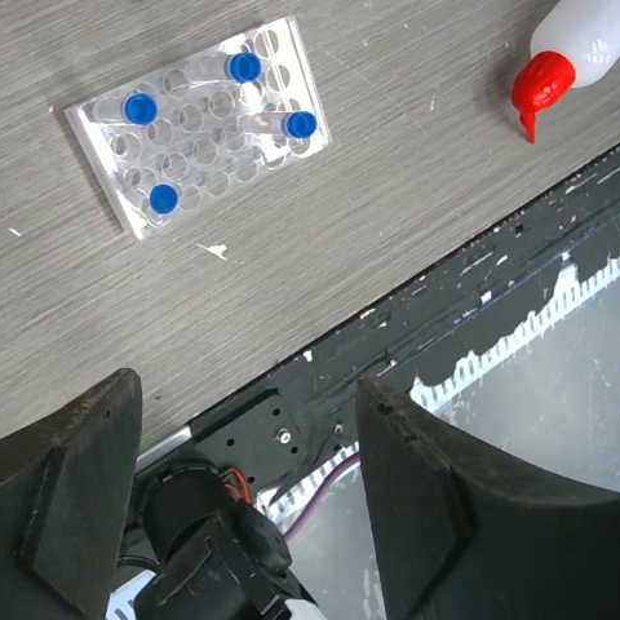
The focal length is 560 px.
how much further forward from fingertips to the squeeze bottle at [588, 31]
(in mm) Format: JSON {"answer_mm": 310}
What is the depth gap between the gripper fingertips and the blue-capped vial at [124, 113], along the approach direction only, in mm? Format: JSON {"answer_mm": 138}
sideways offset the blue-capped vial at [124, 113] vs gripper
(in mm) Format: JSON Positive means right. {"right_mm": -54}
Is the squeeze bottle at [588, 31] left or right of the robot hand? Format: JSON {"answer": "right"}
